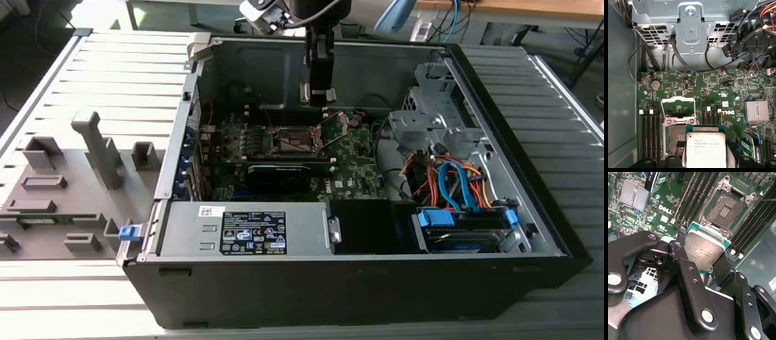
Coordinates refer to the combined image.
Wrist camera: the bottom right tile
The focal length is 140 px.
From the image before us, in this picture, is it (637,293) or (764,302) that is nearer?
(764,302)

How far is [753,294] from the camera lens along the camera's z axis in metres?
0.10

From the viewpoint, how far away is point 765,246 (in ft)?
0.86

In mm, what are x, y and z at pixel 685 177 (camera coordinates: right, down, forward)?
(-12, -132, 236)

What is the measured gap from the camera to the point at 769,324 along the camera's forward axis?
98mm

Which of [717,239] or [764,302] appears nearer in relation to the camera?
[764,302]

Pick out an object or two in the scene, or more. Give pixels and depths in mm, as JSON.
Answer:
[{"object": "flat circuit board", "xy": [669, 198], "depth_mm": 257}, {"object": "thin square metal-topped cpu", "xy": [704, 250], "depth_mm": 147}]

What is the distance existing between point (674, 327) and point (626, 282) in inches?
1.16

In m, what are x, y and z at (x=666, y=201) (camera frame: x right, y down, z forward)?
(-0.046, -0.101, 0.259)

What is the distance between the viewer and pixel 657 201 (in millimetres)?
260

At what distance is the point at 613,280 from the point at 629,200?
236mm

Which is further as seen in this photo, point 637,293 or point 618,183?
point 637,293

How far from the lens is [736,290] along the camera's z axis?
102 mm

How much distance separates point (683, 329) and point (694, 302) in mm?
12

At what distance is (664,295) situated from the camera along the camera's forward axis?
0.07 meters

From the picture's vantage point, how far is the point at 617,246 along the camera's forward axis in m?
0.08

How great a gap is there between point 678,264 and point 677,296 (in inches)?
0.81

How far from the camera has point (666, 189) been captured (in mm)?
249
